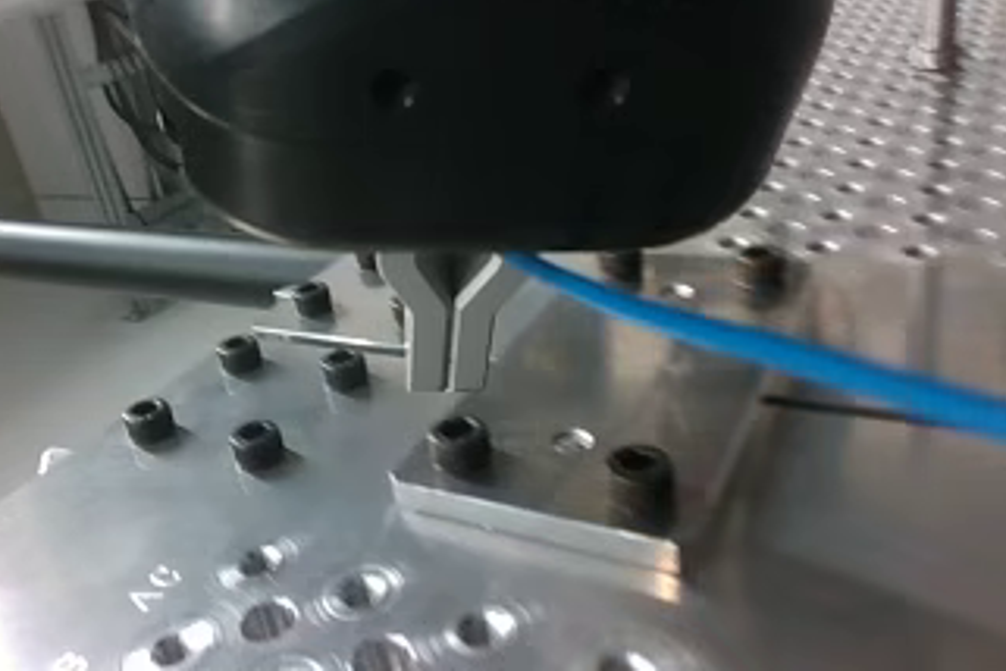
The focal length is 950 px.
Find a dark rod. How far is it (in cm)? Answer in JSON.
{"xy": [217, 271], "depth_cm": 37.9}
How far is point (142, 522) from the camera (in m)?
0.170
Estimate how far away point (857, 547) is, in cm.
13.3
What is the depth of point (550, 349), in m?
0.191
